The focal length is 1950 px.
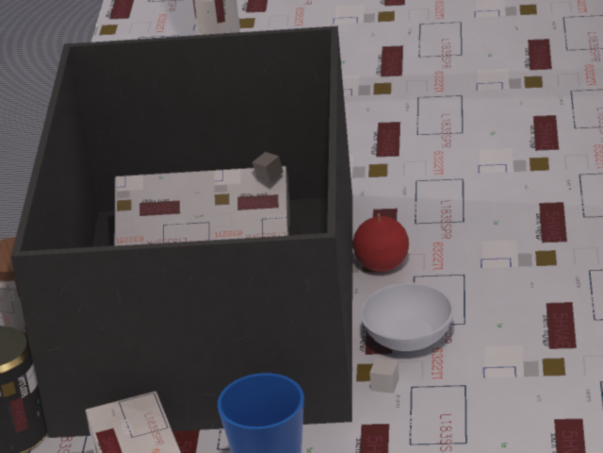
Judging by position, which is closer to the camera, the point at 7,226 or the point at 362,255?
the point at 362,255

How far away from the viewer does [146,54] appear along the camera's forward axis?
2.126 metres

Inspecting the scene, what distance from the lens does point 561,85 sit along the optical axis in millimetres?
2393

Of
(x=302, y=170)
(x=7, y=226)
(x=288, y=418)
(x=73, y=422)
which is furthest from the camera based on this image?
(x=7, y=226)

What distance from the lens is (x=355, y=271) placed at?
2.110 meters

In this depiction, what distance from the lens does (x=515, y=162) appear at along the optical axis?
2259 millimetres

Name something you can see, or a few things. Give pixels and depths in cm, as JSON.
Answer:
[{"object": "bowl", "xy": [407, 315], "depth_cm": 202.7}, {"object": "box", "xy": [200, 207], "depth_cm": 212.2}]

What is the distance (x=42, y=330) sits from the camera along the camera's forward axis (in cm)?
184.9

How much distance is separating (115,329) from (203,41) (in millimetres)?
408

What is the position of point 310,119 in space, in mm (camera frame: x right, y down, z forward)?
(10, -119, 2169)

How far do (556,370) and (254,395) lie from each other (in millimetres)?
321

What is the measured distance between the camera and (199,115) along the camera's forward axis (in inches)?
85.40

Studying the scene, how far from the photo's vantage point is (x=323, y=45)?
211.6 cm

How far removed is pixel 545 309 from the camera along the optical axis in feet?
6.646

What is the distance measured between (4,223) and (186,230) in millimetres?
1855

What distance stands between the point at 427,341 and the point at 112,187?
46.3 centimetres

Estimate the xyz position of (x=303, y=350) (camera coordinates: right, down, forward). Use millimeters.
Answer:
(2, 118, 1855)

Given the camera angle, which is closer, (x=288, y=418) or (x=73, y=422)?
(x=288, y=418)
